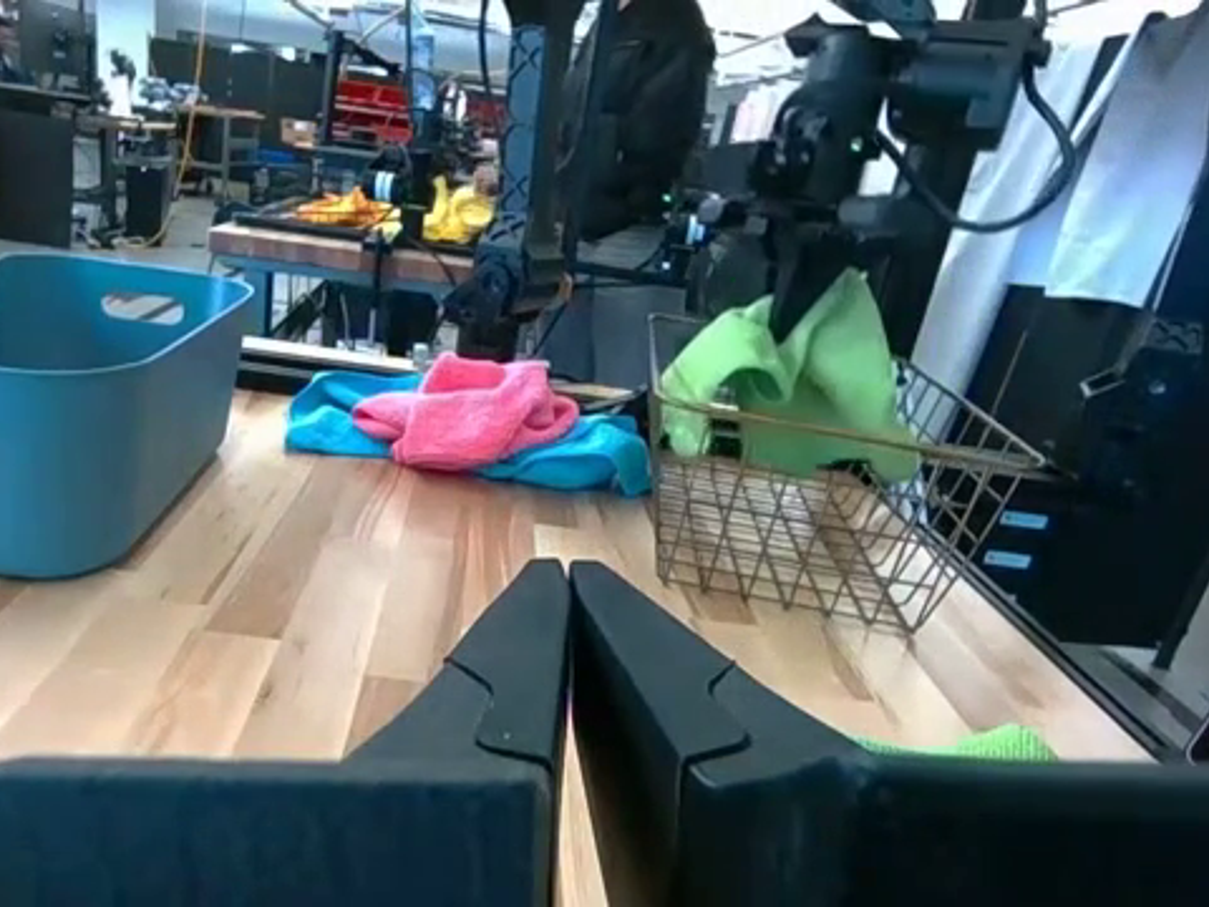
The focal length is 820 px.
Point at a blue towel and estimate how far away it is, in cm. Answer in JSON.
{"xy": [598, 457], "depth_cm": 62.2}
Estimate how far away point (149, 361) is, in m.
0.409
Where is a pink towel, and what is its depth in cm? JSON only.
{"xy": [484, 411], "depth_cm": 62.2}
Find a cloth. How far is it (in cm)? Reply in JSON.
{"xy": [814, 379], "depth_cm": 56.6}
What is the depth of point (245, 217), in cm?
192.2
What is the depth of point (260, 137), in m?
5.019
